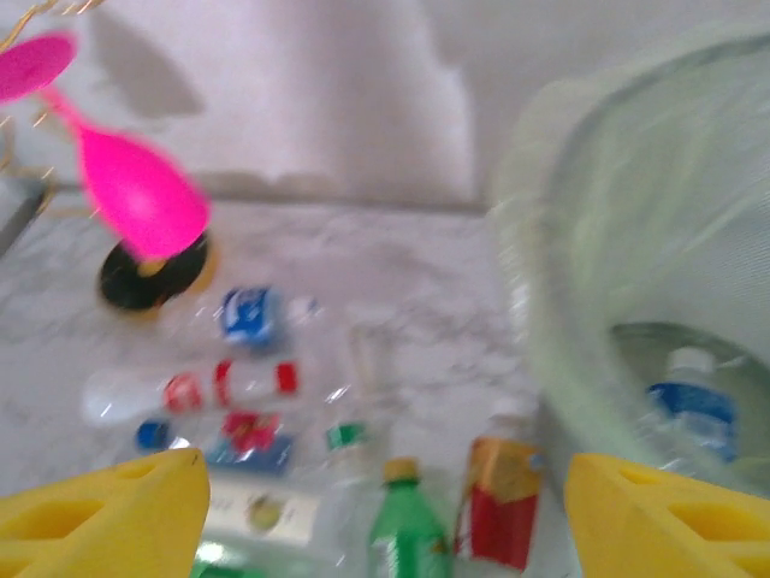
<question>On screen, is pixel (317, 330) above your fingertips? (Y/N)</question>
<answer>Y</answer>
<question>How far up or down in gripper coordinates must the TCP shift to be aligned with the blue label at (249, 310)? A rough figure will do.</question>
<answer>14 centimeters down</answer>
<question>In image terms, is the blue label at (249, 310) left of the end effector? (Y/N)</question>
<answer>Y</answer>
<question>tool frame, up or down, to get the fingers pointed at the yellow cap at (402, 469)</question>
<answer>down</answer>
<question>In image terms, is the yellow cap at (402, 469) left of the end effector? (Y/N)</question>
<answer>N</answer>
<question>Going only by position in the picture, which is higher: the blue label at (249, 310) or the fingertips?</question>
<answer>the blue label at (249, 310)</answer>
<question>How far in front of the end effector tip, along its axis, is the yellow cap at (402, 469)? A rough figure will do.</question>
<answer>22 centimeters</answer>
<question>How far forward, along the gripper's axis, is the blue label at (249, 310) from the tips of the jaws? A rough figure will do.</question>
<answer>36 centimeters</answer>
